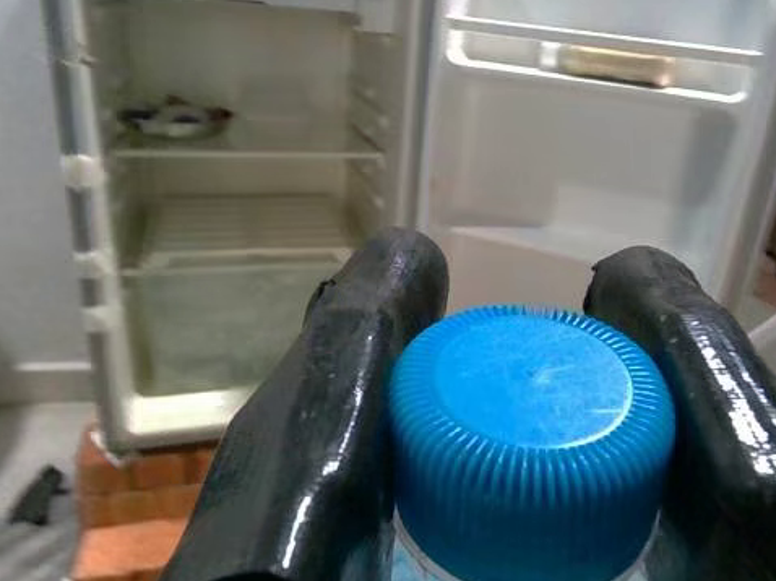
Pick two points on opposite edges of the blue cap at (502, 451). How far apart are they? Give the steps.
Actual size ≈ 2.7 cm
Edges: (396, 451), (669, 451)
Size in the image = 669 - 396 = 273 px
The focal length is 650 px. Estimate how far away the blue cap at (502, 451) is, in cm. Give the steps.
Distance = focal length · actual size / size in the image = 650 · 2.7 / 273 = 6.4 cm
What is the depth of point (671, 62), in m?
0.683
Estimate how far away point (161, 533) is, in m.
0.997
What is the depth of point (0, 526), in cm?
104.9
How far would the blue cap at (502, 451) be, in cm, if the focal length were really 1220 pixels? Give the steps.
Distance = focal length · actual size / size in the image = 1220 · 2.7 / 273 = 12.1 cm
